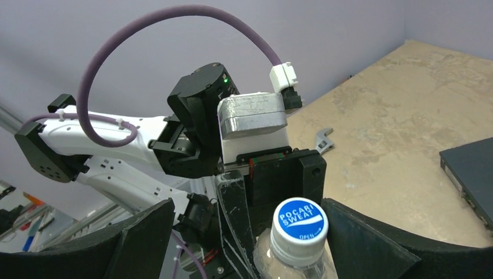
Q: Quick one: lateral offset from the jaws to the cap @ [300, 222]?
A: About 1 inch right.
